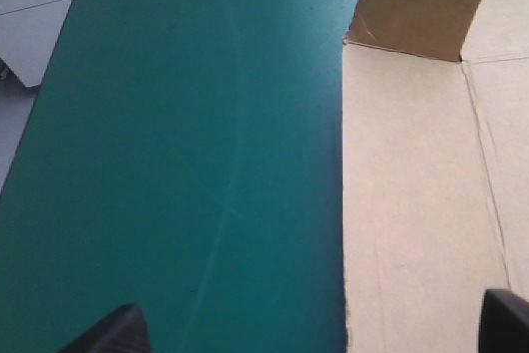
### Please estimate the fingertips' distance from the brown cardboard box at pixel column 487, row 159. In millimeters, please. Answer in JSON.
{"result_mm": 264}

